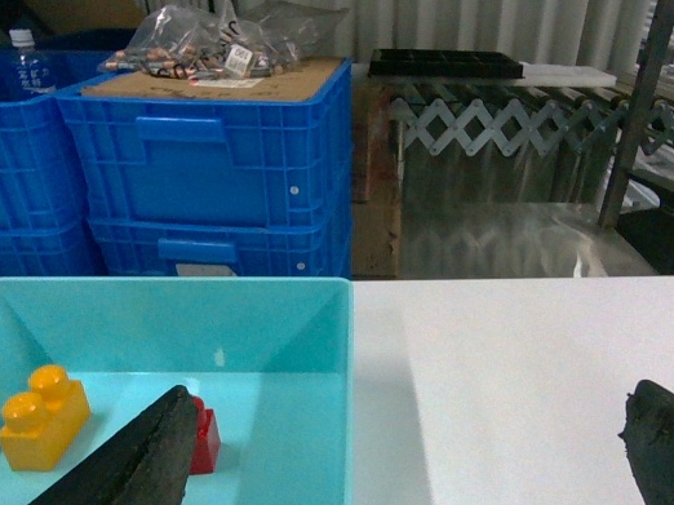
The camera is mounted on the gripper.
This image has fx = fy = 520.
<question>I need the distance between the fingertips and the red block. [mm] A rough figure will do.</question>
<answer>322</answer>
